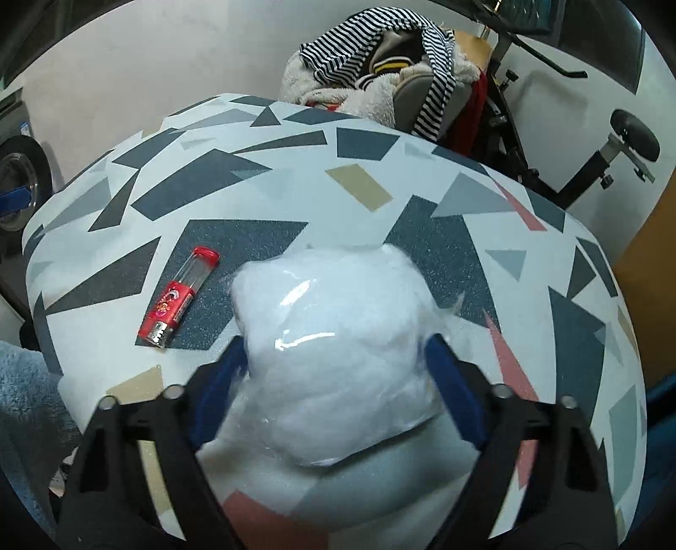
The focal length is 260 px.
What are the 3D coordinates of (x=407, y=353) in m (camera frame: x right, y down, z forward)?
(0.029, 0.034, 0.101)

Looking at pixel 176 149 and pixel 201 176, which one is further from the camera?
pixel 176 149

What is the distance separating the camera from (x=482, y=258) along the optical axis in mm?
222

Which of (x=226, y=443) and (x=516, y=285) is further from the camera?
(x=516, y=285)

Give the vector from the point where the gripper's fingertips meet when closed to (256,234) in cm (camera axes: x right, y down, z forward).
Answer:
(-7.0, -6.8, 8.0)

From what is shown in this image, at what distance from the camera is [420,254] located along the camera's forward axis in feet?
0.705

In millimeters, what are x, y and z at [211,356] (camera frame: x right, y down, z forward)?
(-77, 52, 139)

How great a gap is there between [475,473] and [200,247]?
0.209 metres

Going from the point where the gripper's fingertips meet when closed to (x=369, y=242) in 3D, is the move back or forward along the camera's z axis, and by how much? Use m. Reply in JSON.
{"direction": "forward", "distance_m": 0.087}

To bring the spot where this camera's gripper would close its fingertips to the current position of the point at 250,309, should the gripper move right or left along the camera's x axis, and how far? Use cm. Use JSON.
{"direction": "left", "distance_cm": 3.7}

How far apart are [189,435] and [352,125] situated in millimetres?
475

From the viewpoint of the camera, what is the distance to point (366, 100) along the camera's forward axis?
0.525 metres

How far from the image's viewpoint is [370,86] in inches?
20.26

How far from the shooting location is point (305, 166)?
288 mm

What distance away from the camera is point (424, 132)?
577 mm

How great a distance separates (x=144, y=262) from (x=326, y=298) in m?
0.176

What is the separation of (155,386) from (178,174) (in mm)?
252

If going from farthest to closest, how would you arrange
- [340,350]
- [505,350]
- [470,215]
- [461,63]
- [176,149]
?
[461,63] → [176,149] → [470,215] → [505,350] → [340,350]

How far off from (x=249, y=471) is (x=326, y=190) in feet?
0.819

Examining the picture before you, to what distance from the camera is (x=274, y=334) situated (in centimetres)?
9.4

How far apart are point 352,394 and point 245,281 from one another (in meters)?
0.066

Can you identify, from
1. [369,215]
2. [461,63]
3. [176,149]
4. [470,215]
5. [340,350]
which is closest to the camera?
[340,350]

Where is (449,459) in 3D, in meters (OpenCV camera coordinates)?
(0.064, 0.108, 0.111)

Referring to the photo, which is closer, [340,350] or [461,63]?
[340,350]

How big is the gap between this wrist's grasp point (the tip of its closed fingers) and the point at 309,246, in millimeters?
99

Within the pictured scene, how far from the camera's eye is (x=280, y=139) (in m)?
0.337

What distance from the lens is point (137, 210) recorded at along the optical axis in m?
0.215
